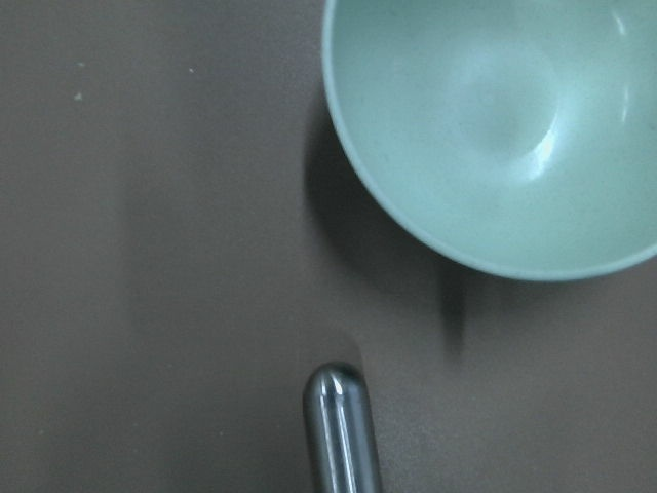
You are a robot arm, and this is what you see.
distance from camera to the surface at (413, 193) - 16.8 cm
viewer distance to the surface at (224, 454) - 20.0 cm
the surface at (488, 460) distance from lens - 20.1 cm
the surface at (72, 75) z distance from camera - 19.1 cm
the surface at (578, 185) range from camera - 17.6 cm
the surface at (260, 297) depth from viewpoint - 19.7 cm
range to the surface at (519, 441) - 20.1 cm
